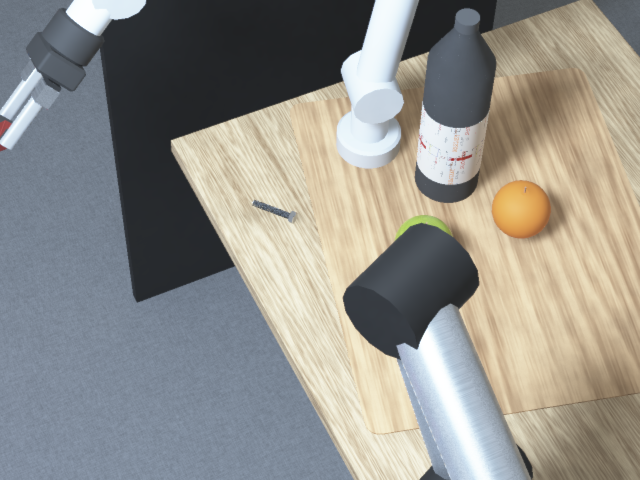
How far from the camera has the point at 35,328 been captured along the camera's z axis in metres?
2.823

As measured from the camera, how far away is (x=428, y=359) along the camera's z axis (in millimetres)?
1446

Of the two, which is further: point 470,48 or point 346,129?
point 346,129

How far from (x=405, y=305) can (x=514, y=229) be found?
612 millimetres

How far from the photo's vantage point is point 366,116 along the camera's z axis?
2.040 m

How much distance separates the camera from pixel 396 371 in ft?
6.307

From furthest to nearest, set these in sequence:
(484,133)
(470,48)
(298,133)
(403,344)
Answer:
(298,133) → (484,133) → (470,48) → (403,344)

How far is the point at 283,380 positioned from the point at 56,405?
41.0 cm

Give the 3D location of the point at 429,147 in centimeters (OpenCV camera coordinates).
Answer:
(14.5, -12.3, 201.8)

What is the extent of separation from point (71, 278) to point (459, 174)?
1089 mm

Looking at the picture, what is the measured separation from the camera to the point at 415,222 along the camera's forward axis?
1979 millimetres

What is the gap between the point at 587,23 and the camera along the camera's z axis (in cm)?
231.0

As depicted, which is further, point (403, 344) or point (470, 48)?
point (470, 48)

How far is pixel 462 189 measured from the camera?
6.798ft

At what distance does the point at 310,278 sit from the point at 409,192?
0.200m

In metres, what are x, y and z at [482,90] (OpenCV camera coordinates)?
(0.205, -0.189, 1.921)

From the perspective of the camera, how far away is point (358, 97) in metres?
2.013

